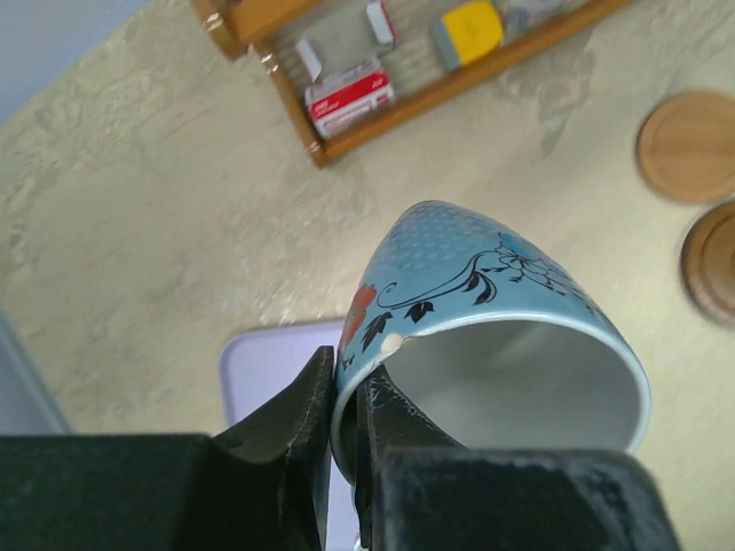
Let me know whether the cup at pixel (482, 287) is farther from the camera than 0.05 m. (Y/N) Y.
What distance is there between the spot at (276, 444) and the cup at pixel (482, 287)? 0.058 m.
does the bare coaster at pixel (689, 144) sit further than 0.2 m away from the lens
(Y/N) Y.
The spot at (218, 518) is how far from the camera? 0.037 m.
Tell me which of the spot at (185, 352) and the spot at (276, 444) is more distant from the lens. The spot at (185, 352).
How far from the camera would you say the spot at (554, 229) is? 0.380 m.
Estimate the distance between the camera and the spot at (303, 100). 0.382 m.
what depth is the spot at (672, 506) at 0.373 m.
